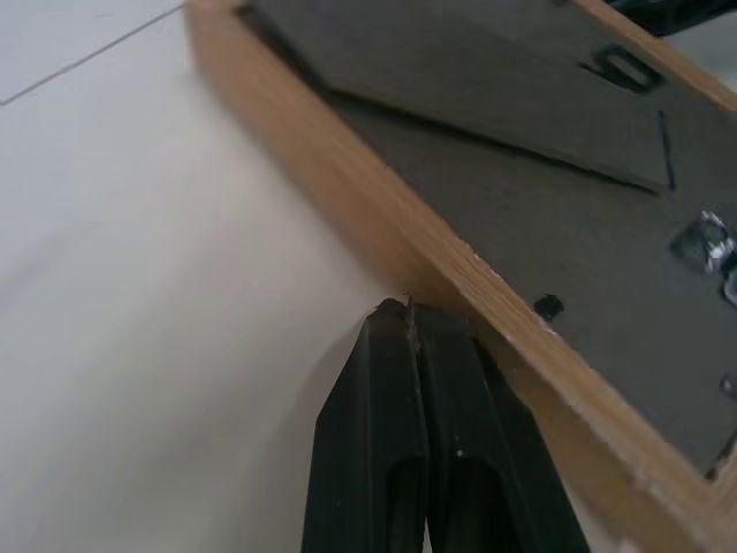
Of the spot at pixel [580, 50] and the spot at pixel [419, 92], the one sitting further away is the spot at pixel [580, 50].
The 3D distance between the spot at pixel [364, 107] and the spot at pixel [419, 92] comes to 1.5 cm.
From the spot at pixel [575, 199] to the spot at pixel [428, 130] it is 4.0 cm.
The vector from the spot at pixel [196, 44] to the spot at pixel [278, 424] has a length of 10.3 cm.
The spot at pixel [575, 199] lies at roughly 11.2 cm from the camera.
The distance from the camera to the spot at pixel [196, 44] is 12.3 cm.
Seen from the camera, the spot at pixel [364, 107] lies at a depth of 10.6 cm.
